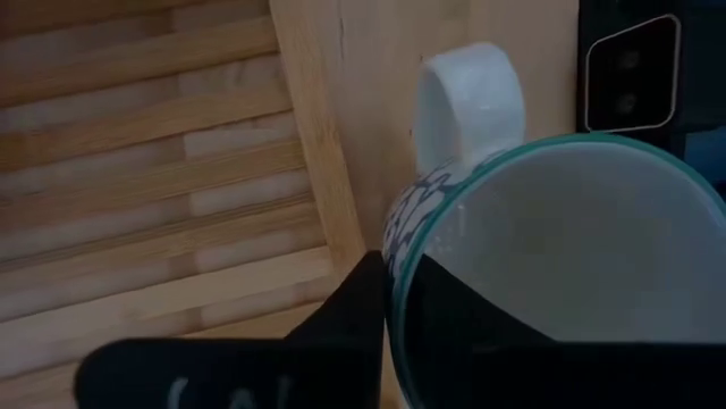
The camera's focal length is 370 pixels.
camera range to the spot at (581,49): 18.2 cm.
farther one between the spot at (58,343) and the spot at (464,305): The spot at (58,343).
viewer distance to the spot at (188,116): 16.8 cm.
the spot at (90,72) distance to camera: 16.0 cm.
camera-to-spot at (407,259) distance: 8.3 cm.
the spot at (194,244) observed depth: 17.5 cm.
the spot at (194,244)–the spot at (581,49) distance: 21.3 cm.
